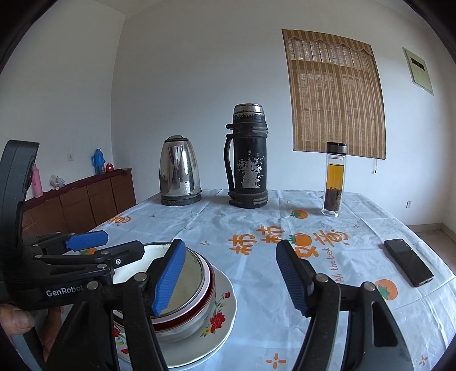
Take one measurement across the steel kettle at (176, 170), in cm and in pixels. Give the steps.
Actual span ≈ 14.6 cm
Edge pixels: (159, 172), (198, 169)
Span in pixels = √((198 - 159)² + (172 - 169)²) = 39 px
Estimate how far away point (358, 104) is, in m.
1.330
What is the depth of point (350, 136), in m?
1.472
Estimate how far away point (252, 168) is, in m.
0.524
